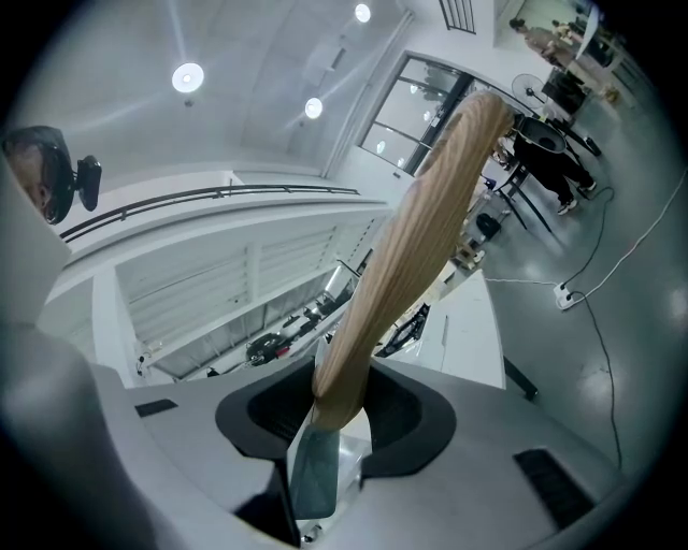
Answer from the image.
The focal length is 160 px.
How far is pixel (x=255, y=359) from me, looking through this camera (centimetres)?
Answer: 95.6
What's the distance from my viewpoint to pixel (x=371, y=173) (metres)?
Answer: 4.024
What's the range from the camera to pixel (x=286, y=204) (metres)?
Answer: 1.974
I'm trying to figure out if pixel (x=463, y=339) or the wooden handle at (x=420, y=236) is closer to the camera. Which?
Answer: wooden handle at (x=420, y=236)
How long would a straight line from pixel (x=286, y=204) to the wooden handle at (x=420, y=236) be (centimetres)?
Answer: 225.7
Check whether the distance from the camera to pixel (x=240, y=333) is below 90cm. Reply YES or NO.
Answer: NO
